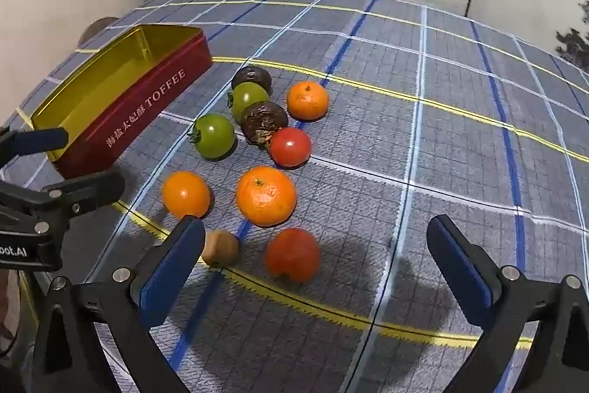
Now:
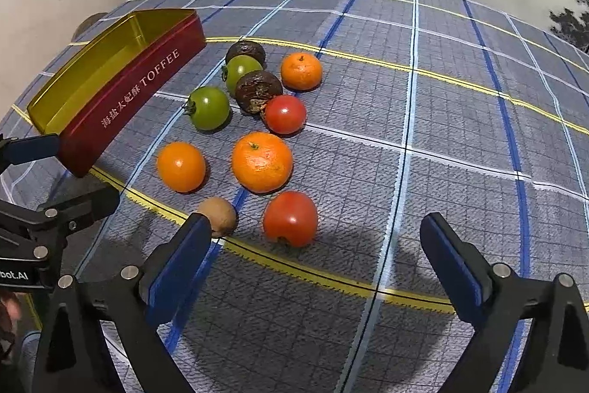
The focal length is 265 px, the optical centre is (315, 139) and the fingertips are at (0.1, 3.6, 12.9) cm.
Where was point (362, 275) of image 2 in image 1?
[359, 308]
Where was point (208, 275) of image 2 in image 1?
[211, 303]
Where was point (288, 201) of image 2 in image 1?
[290, 235]
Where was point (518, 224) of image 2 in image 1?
[514, 260]
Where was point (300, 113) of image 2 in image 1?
[305, 146]
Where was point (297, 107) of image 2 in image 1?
[302, 140]
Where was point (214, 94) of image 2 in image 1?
[220, 122]
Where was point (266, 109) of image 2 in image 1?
[271, 141]
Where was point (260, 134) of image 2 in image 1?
[265, 167]
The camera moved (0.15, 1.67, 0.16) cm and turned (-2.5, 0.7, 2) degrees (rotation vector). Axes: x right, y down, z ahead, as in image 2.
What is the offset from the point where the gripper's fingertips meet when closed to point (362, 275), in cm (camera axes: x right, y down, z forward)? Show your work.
Match in image 1: (359, 308)
Lens distortion: too large to triangulate
Estimated depth ≈ 14.0 cm
Right of the camera ≈ 2.7 cm
Down from the camera ≈ 8.0 cm
From the fingertips = (right, down, depth) - fingertips = (2.7, 8.0, 14.0) - (0.1, 3.6, 12.9) = (2.6, 4.4, 1.1) cm
Would the fingertips close on that exact spot? no
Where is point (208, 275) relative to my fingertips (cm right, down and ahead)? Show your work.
Match in image 1: (211, 303)
Lens distortion: too large to triangulate
Estimated depth ≈ 14.0 cm
Right of the camera ≈ -6.7 cm
Down from the camera ≈ 8.4 cm
From the fingertips = (right, down, depth) - fingertips = (-6.7, 8.4, 14.0) - (0.1, 3.6, 12.9) = (-6.8, 4.8, 1.1) cm
Would the fingertips close on that exact spot? no
